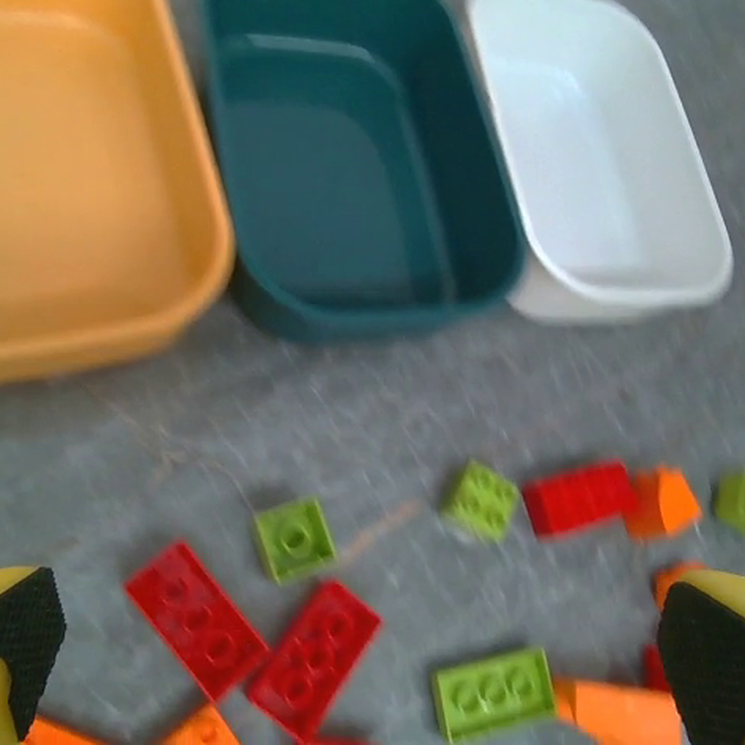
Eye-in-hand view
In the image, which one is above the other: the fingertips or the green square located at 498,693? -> The fingertips
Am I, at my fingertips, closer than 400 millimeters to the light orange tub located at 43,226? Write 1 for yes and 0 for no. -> 1
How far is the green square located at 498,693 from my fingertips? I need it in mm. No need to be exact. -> 268 millimeters
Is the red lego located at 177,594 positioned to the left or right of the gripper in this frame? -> Left
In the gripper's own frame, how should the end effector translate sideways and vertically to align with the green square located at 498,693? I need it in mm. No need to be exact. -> Right 71 millimeters, down 215 millimeters
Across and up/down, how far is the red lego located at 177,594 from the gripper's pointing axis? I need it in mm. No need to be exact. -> Left 81 millimeters, down 136 millimeters
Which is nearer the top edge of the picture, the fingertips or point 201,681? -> The fingertips
